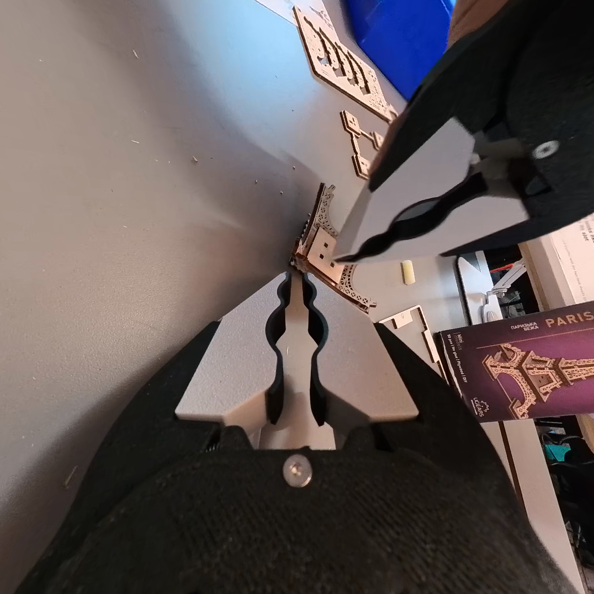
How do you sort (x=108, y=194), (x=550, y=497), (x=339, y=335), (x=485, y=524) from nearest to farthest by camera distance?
(x=485, y=524)
(x=339, y=335)
(x=108, y=194)
(x=550, y=497)

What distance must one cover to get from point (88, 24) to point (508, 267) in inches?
41.94

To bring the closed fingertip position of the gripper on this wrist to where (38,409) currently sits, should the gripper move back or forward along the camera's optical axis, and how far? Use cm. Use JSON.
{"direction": "back", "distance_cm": 7.1}

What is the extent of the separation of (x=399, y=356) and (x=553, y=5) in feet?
0.342

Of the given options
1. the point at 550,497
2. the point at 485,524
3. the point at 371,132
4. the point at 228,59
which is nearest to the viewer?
the point at 485,524

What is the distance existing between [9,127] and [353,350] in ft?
0.510

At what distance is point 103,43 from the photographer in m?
0.130

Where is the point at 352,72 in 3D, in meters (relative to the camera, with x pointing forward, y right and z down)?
(0.339, 0.076, -0.305)

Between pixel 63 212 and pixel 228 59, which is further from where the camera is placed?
pixel 228 59

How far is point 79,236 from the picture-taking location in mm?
102

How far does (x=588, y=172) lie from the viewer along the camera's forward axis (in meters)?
0.091

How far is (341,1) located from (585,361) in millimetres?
583

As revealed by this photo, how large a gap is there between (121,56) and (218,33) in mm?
96

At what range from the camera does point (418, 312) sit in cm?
27.0

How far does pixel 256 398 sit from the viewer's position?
6.8 centimetres

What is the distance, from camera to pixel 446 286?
1.134 ft

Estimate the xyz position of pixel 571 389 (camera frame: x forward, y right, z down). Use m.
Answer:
(0.223, 0.245, 0.082)

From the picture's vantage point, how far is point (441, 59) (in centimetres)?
8.8

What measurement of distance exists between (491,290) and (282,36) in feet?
1.527

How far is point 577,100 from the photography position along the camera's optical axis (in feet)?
0.252

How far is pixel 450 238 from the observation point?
0.432 ft

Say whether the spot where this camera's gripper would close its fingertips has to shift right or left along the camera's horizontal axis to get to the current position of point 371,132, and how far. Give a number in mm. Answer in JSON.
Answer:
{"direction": "right", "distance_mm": 96}

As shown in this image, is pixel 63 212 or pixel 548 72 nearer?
pixel 548 72

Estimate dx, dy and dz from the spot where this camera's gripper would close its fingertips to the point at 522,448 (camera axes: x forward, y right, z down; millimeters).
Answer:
(200, 319, 229)

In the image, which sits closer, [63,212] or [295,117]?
[63,212]

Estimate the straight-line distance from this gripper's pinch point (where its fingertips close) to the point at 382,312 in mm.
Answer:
111

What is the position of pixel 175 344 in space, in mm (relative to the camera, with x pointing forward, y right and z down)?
(113, -55, 21)
